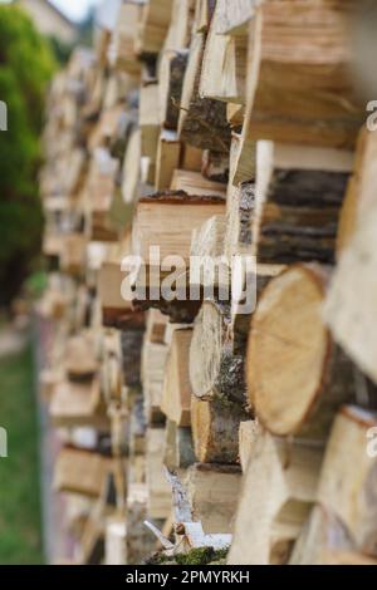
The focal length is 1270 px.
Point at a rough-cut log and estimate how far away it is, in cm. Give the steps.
Pixel: (295, 358)
Endpoints: (290, 268), (302, 436)
Apparent size = sqrt((302 - 290)**2 + (436 - 268)**2) = 168 px
True size ~ 11.0 cm
Depth = focal length * true size / apparent size = 1270 * 11.0 / 168 = 83.2 cm
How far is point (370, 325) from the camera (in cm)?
73.9
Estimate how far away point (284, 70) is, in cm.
81.5
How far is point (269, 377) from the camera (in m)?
0.854
